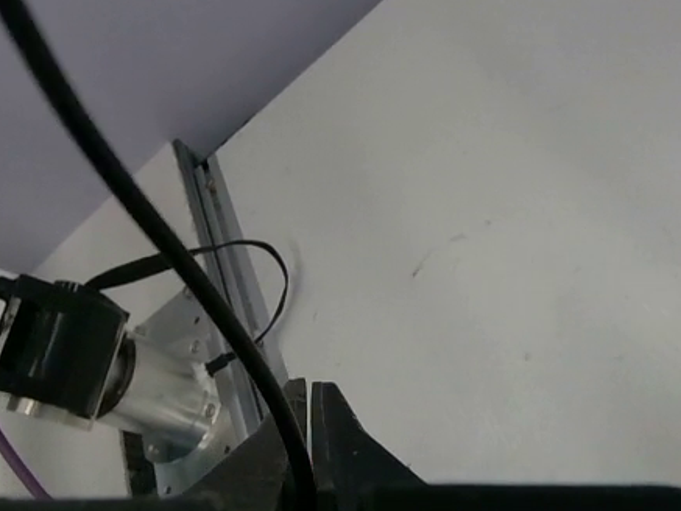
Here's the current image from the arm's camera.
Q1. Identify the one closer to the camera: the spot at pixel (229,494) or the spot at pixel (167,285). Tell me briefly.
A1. The spot at pixel (229,494), by the look of it.

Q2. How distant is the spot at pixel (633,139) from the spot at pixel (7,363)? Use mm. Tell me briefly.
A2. Roughly 374 millimeters.

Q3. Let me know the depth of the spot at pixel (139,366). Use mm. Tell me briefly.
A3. The camera is 390 millimeters from the spot at pixel (139,366).

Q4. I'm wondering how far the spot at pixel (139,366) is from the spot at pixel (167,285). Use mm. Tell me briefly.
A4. roughly 151 millimeters

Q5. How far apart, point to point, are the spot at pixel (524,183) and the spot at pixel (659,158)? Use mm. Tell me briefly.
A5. I'd say 75 millimeters.

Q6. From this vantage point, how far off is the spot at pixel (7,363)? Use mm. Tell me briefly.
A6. 326 millimeters or so.

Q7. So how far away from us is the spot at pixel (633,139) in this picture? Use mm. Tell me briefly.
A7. It's roughly 359 millimeters from the lens.

